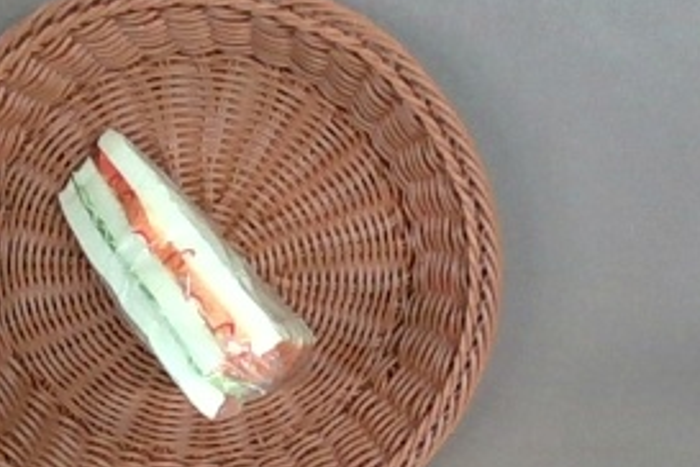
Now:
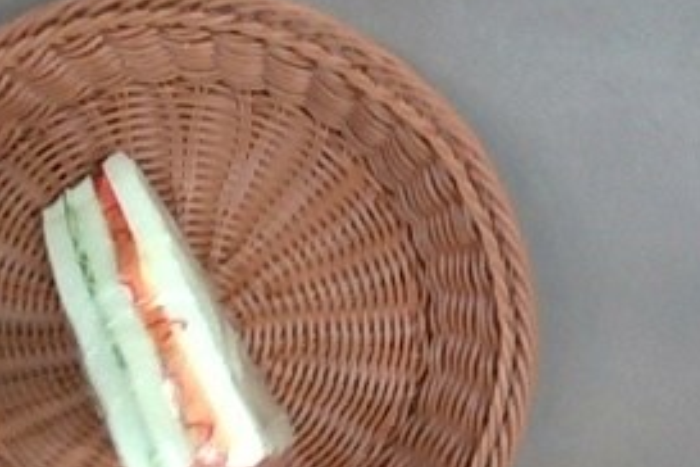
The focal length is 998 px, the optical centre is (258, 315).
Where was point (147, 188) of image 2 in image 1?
[138, 154]
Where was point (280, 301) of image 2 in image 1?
[274, 223]
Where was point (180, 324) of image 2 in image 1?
[189, 252]
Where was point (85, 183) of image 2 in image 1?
[87, 163]
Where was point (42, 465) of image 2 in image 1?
[111, 413]
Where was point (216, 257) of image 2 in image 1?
[211, 199]
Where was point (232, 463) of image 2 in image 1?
[256, 348]
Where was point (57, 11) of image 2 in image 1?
[29, 24]
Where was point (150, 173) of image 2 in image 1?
[138, 142]
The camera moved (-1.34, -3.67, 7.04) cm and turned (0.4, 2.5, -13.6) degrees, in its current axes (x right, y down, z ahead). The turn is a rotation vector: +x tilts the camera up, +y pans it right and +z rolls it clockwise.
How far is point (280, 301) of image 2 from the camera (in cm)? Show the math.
Match in image 1: (274, 223)
Lens distortion: small
With the camera's turn undone = (274, 223) rotated by (-0.4, -2.5, 13.6) degrees = (251, 231)
Shift in y = 231 - 301 = -70 px
Pixels from centre = 231 - 315 = -84 px
Depth = (focal length · move down - pixels from centre · move ahead) / shift = (998 · (-3.67) - (-84) · 7.04) / (-70) = (-3662.66 - (-591.36)) / (-70) = -3071.3 / (-70) = 43.9 cm
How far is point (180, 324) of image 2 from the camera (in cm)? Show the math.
Match in image 1: (189, 252)
Lens distortion: small
With the camera's turn undone = (189, 252) rotated by (-0.4, -2.5, 13.6) degrees = (162, 239)
Shift in y = 239 - 324 = -85 px
Pixels from centre = 239 - 315 = -76 px
Depth = (focal length · move down - pixels from centre · move ahead) / shift = (998 · (-3.67) - (-76) · 7.04) / (-85) = (-3662.66 - (-535.04)) / (-85) = -3127.62 / (-85) = 36.8 cm
